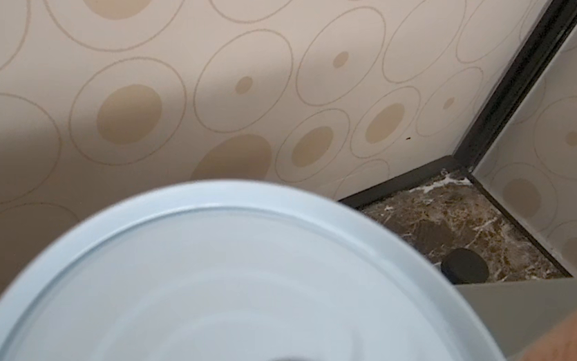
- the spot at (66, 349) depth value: 5.7 centimeters
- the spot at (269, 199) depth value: 7.8 centimeters
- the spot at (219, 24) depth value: 38.1 centimeters
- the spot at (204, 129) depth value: 44.8 centimeters
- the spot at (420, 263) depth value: 7.6 centimeters
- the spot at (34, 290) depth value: 6.0 centimeters
